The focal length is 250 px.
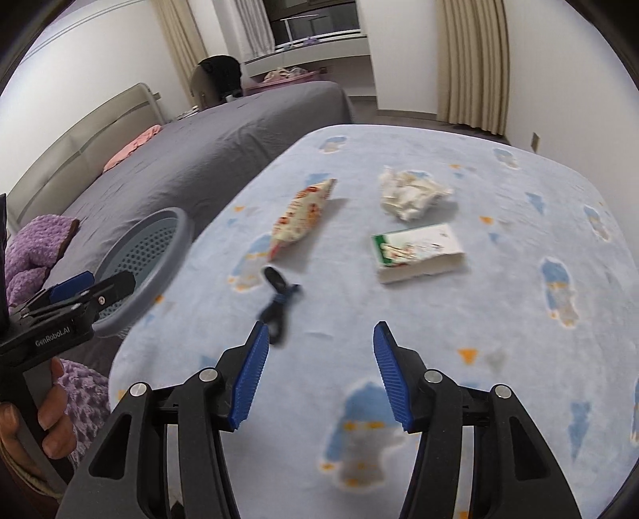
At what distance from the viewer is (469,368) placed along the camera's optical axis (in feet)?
0.507

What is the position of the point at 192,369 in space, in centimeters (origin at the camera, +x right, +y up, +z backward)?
(-12.3, -9.2, -19.8)

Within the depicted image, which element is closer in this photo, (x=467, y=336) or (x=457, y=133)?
(x=467, y=336)

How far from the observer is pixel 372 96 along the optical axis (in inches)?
79.58

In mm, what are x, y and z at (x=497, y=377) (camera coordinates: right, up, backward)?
(137, -82, -143)

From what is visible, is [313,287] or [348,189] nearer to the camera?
[313,287]

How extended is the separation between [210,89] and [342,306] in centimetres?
226.6

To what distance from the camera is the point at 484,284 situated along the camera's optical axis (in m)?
0.195

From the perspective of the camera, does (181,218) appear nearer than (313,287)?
No

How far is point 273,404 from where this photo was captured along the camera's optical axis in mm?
169

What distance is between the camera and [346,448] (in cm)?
14.0

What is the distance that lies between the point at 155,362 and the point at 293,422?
16.6 cm

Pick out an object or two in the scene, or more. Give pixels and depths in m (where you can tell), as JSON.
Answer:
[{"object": "purple blanket", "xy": [31, 248]}, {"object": "crumpled tissue", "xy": [411, 192], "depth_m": 0.241}, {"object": "light blue tablecloth", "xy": [439, 319], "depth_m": 0.186}, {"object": "snack wrapper", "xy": [303, 216], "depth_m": 0.261}]

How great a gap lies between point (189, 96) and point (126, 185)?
245.5 centimetres

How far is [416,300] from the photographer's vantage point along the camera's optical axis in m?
0.203

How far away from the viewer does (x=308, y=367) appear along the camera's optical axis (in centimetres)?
18.5

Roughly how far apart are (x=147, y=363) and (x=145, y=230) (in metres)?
0.323

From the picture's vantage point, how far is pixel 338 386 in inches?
6.73
